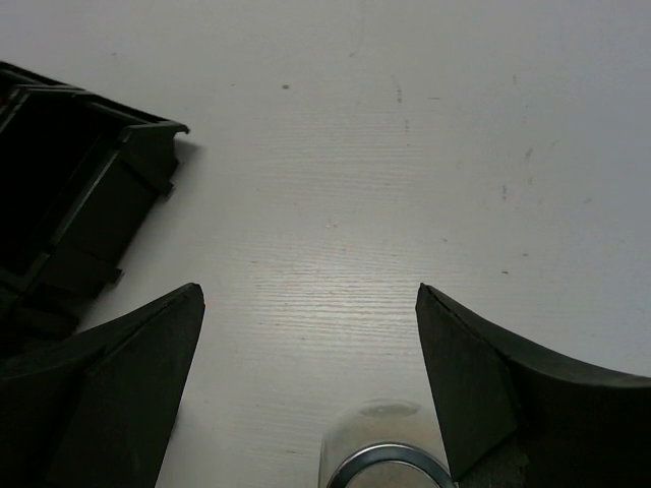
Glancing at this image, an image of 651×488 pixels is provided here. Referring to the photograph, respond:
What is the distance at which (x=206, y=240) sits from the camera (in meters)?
0.350

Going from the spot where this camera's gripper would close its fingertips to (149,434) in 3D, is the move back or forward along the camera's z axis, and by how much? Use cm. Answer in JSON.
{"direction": "back", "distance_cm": 4.5}

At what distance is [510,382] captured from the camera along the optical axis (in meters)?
0.075

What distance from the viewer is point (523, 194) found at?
32.6 cm

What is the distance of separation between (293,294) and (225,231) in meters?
0.086

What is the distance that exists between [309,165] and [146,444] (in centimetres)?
29.0

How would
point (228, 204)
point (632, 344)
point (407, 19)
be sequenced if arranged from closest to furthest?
point (632, 344)
point (228, 204)
point (407, 19)

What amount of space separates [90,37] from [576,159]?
52.2 cm

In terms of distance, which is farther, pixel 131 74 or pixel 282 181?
pixel 131 74

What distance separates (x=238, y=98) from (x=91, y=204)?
180 millimetres

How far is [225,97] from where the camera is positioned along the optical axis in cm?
39.9

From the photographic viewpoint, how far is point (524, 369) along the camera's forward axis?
0.240ft

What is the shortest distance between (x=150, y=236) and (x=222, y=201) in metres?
0.072

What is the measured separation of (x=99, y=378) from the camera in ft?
0.266

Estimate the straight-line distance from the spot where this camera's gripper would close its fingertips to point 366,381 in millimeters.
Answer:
171

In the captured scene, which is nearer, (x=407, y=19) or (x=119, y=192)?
(x=119, y=192)

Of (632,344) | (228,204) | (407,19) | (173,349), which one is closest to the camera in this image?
(173,349)

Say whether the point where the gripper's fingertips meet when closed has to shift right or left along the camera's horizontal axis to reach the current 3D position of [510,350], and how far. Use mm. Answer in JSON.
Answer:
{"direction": "right", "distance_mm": 46}

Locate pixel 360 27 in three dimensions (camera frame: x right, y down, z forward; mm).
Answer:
(36, -228, 406)

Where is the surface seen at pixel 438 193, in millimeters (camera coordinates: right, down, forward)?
(96, -48, 336)

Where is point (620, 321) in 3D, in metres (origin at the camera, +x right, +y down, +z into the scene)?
(0.214, 0.052, 0.285)

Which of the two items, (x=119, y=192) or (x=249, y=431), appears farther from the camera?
(x=119, y=192)

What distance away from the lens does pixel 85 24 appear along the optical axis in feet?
1.501

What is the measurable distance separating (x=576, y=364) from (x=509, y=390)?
0.64 inches

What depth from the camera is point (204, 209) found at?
0.360 metres

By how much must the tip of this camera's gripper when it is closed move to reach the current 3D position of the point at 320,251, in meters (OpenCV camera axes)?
(0.002, -0.015, 0.184)

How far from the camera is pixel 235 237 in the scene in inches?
13.68
